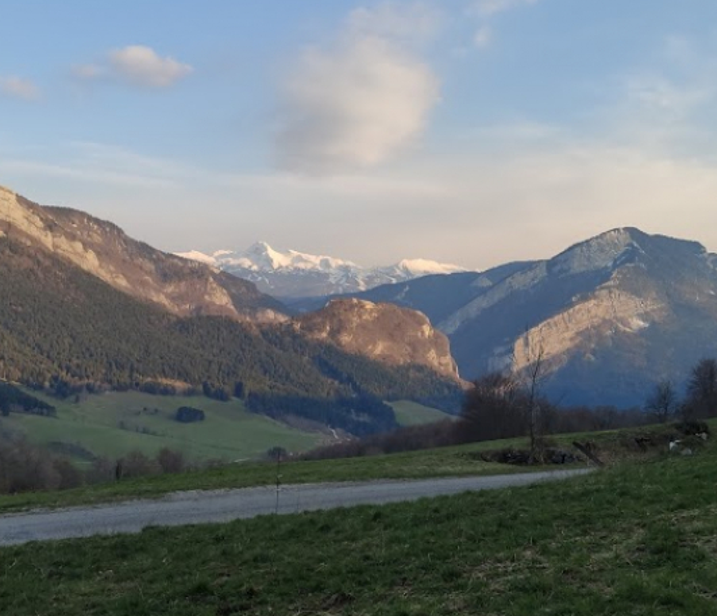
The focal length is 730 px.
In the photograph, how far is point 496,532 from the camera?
16.2 metres

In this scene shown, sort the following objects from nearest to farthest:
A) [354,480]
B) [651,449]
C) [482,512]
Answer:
1. [482,512]
2. [354,480]
3. [651,449]

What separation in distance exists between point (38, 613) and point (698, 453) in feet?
105

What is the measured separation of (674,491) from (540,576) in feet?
25.0

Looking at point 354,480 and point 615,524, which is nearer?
point 615,524

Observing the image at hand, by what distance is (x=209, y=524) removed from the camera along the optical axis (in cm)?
2103

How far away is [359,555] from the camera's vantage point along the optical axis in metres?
15.5

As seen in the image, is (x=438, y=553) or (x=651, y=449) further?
(x=651, y=449)

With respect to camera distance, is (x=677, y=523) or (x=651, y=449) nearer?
(x=677, y=523)

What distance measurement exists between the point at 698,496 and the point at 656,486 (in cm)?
185

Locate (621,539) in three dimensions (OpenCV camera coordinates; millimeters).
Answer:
(5354, 4713, 14540)

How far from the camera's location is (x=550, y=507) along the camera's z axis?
1829 cm

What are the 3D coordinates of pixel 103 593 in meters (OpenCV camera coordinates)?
(-5.01, 5.64, 14.59)

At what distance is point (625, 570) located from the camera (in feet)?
40.8

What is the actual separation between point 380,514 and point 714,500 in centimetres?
844

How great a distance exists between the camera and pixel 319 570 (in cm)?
1461

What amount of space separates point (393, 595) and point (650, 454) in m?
35.9

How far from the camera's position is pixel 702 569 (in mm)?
11931

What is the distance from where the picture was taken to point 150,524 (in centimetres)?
2200

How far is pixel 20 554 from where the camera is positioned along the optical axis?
1880cm

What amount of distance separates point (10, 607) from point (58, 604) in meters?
1.00

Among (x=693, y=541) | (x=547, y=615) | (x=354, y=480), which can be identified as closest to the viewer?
(x=547, y=615)

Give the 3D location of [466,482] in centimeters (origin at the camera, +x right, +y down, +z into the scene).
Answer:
(485, 784, 3232)
